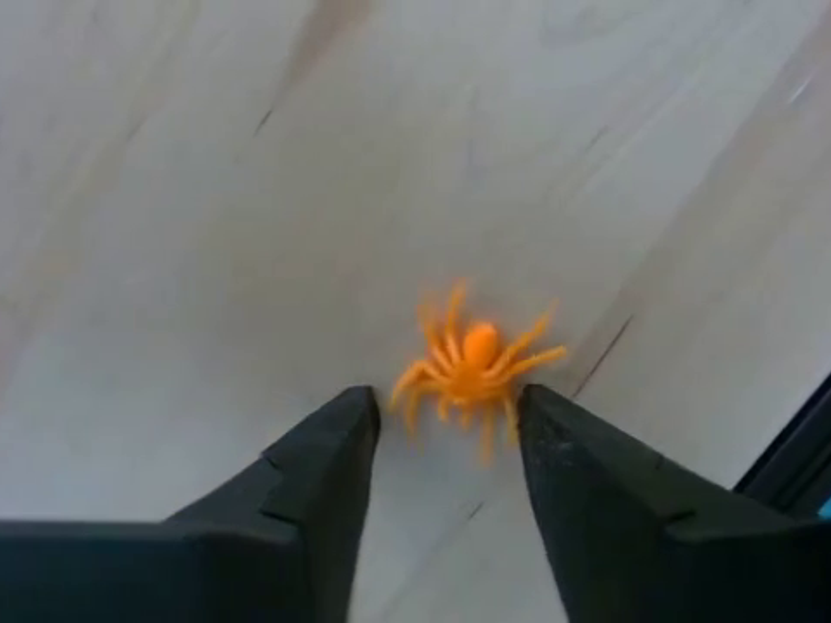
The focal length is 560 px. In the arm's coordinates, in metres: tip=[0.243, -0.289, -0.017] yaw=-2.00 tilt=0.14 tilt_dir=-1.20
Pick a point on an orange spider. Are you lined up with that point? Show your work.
Orange spider: pixel (468, 372)
Where the gripper would land: (451, 413)
Error right in the picture ≈ 0.001 m
Error up in the picture ≈ 0.012 m
Picture right, in the arm's axes = (cos(yaw), sin(yaw)) = (cos(-2.00), sin(-2.00)) = (-0.416, -0.909)
Picture up, in the arm's axes = (-sin(yaw), cos(yaw)) = (0.909, -0.416)
Move = error right × picture right + error up × picture up = 0.001 × (-0.416, -0.909) + 0.012 × (0.909, -0.416) = (0.010, -0.006) m
New position = tip + move = (0.243, -0.289) + (0.010, -0.006) = (0.253, -0.295) m
Length of the move = √(0.010² + (-0.006)²) = 0.012 m
Lined up (within 0.02 m)? 0.012 < 0.02, so yes
